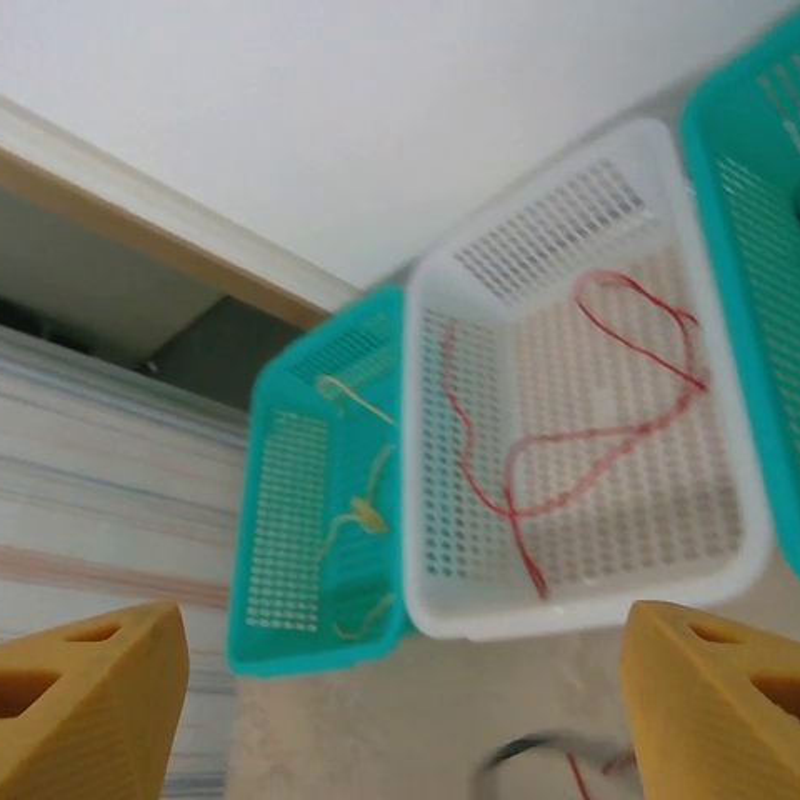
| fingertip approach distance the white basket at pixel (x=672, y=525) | 0.31 metres |
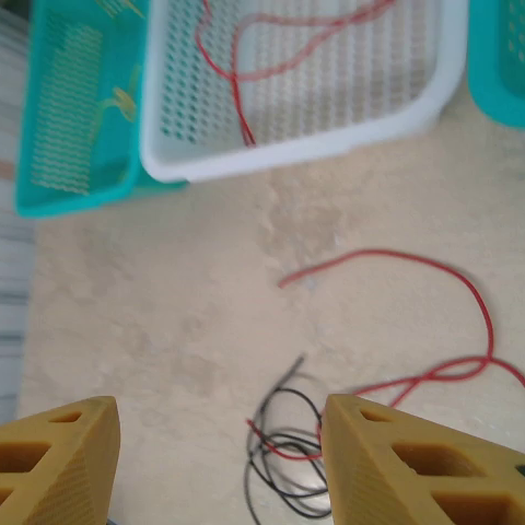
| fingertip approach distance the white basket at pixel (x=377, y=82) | 0.32 metres |
